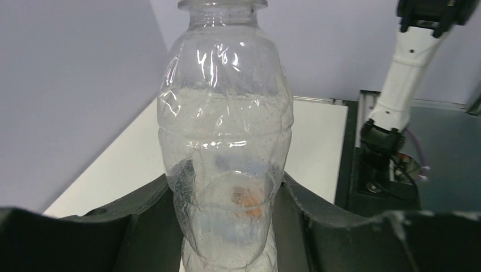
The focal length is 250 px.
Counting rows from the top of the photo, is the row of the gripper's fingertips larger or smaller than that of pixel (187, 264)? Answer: smaller
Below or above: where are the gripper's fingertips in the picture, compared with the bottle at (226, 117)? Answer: below
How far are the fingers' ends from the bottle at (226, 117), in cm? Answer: 7.4 cm
